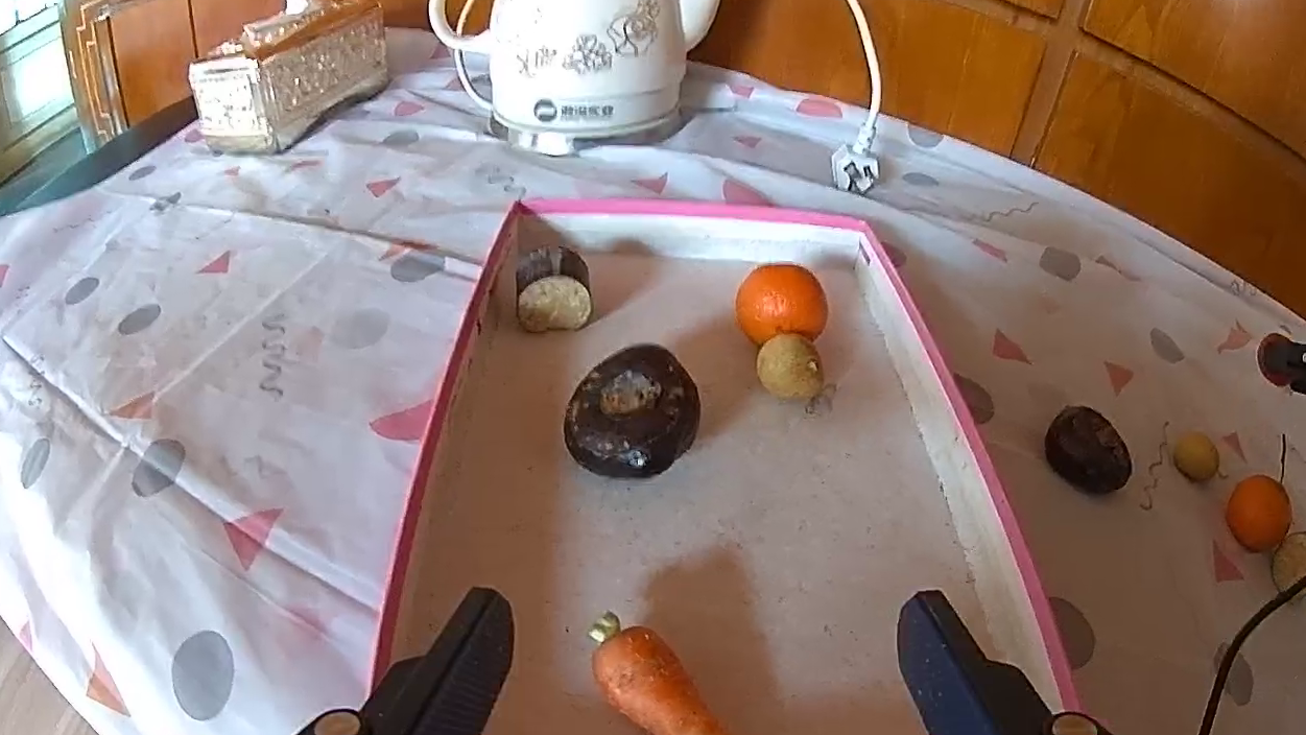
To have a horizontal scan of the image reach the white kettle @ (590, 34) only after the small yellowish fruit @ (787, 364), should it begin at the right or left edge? right
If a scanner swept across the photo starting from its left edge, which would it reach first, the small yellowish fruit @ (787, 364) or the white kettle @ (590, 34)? the white kettle
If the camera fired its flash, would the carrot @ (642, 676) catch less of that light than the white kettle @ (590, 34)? no
